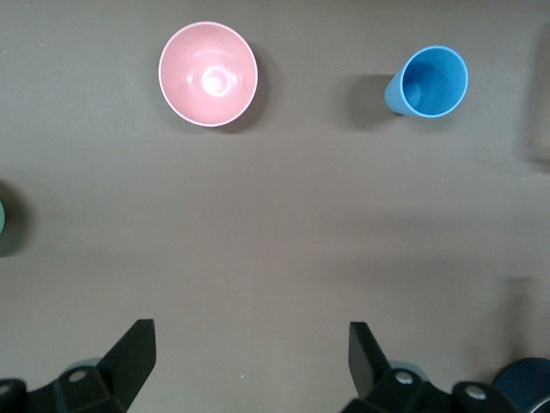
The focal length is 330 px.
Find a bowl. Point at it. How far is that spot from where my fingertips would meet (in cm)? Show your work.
Where the fingertips would meet: at (255, 329), depth ≈ 16.4 cm
Bowl: at (207, 66), depth ≈ 48.8 cm
Forward = object depth - fingertip depth = 48.8 - 16.4 = 32.4 cm
Right of the fingertips ≈ -9.2 cm
Down from the fingertips ≈ -26.8 cm
Straight-line distance = √(forward² + right² + down²) = √(32.4² + (-9.2)² + (-26.8)²) = 43.0 cm
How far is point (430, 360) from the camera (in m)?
0.586
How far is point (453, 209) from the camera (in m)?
0.535
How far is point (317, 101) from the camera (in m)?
0.506
